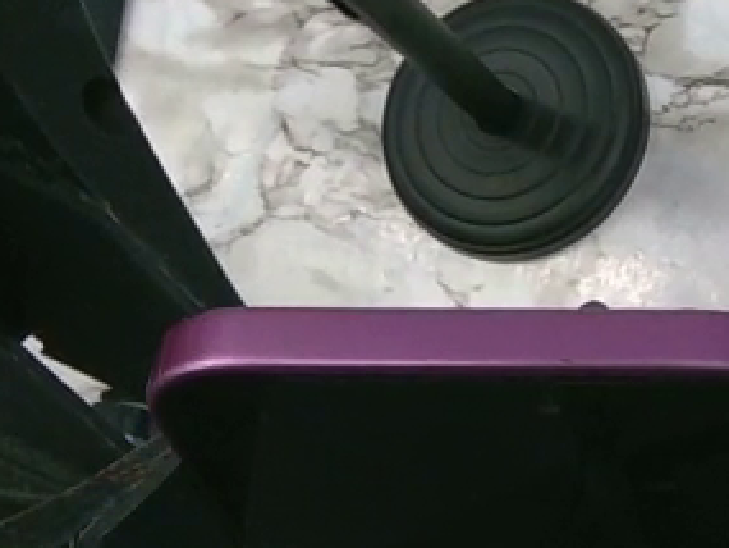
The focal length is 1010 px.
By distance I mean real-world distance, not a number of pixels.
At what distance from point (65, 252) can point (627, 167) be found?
9.92 inches

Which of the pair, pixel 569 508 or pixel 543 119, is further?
pixel 543 119

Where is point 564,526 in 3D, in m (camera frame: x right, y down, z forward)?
(0.025, 0.032, 0.125)

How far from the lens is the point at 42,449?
150mm

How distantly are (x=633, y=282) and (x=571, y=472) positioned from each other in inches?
11.00

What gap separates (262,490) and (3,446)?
0.145 ft

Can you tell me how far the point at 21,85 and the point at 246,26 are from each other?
342 mm

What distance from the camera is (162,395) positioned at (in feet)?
0.35

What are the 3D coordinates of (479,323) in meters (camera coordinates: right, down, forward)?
(0.012, 0.005, 0.099)

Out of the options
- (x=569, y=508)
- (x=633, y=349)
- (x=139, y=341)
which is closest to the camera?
(x=633, y=349)

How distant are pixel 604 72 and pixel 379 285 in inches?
5.07

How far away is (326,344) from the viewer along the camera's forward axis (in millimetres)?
101

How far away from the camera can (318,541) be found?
13.6 centimetres

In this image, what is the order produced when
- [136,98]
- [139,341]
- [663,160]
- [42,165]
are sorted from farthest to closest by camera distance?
[136,98] > [663,160] > [139,341] > [42,165]

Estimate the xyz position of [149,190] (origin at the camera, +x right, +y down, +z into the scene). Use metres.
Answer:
(-0.034, -0.013, 0.171)

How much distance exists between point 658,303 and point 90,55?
0.863ft

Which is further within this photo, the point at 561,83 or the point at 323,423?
the point at 561,83

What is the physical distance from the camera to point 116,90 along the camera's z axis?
17.0 cm

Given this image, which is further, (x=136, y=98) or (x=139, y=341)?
(x=136, y=98)

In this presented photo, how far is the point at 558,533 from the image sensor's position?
12.8 centimetres

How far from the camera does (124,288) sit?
179mm

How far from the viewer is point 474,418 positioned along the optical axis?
0.10 metres

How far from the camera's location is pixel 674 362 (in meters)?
0.09
